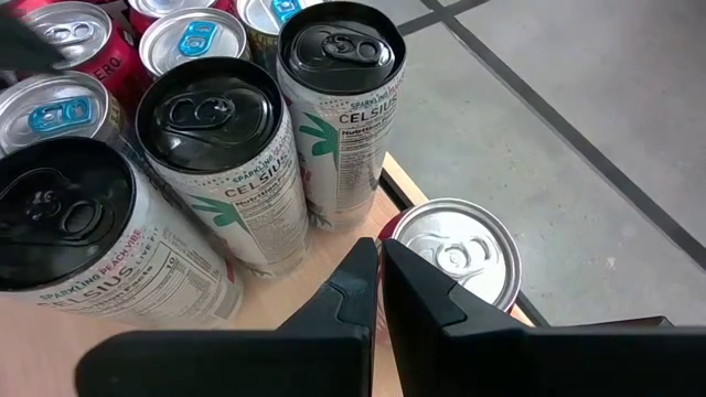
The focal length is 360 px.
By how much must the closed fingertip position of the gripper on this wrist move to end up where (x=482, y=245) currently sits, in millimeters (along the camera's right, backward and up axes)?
(44, -40, -3)

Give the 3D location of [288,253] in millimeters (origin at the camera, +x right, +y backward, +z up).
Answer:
(-37, -212, -34)

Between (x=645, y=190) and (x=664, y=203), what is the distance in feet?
0.24

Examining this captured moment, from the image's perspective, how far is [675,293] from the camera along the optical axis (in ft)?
3.77

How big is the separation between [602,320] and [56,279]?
1377mm

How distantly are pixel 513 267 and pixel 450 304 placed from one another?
9.4 cm

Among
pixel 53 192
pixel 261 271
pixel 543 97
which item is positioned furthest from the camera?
pixel 543 97

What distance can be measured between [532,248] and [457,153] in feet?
1.39

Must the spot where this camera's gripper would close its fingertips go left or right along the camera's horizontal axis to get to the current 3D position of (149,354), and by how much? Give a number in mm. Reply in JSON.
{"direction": "left", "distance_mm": 30}

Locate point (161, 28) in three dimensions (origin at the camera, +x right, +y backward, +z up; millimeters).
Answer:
(-96, -180, 84)

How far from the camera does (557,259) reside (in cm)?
118.4

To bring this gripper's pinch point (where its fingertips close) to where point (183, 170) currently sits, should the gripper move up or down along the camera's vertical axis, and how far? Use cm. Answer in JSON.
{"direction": "up", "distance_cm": 2.7}

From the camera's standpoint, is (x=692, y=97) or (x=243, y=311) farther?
(x=692, y=97)

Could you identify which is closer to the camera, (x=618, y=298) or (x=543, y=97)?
(x=618, y=298)

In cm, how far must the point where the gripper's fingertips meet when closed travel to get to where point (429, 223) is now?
5.0

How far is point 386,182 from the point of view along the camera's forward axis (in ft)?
1.08

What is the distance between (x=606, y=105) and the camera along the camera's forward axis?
4.858ft

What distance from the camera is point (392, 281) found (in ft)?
0.29

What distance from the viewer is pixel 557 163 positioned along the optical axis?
1347mm

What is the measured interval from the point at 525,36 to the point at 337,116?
184.2 centimetres

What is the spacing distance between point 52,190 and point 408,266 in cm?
11.9

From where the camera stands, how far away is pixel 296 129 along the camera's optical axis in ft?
0.55

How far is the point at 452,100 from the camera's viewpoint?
1.46 metres

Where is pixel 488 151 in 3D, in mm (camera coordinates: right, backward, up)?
(521, -1359, 163)

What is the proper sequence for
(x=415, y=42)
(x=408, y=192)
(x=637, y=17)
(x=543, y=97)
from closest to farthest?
(x=408, y=192) → (x=543, y=97) → (x=415, y=42) → (x=637, y=17)

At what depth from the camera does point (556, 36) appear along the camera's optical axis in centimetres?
165.2

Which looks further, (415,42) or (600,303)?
(415,42)
